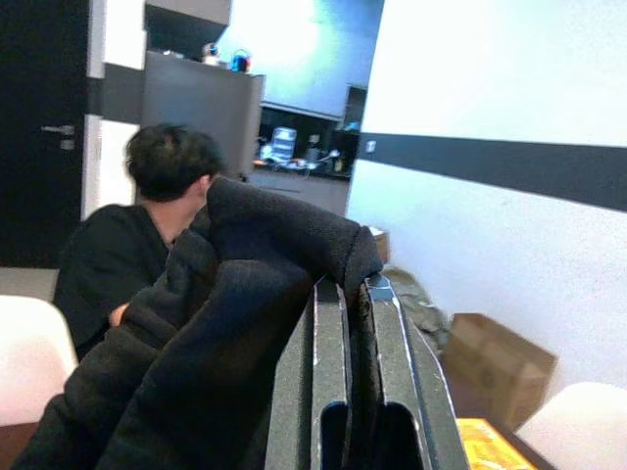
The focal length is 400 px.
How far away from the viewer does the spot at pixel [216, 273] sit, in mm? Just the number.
122
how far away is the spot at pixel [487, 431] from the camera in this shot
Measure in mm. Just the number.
603
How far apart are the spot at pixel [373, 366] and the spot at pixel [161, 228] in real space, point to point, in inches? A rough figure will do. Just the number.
34
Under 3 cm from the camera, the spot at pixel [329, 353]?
No
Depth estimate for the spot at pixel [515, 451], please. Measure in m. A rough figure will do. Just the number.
0.58
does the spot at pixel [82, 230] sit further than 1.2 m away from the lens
No
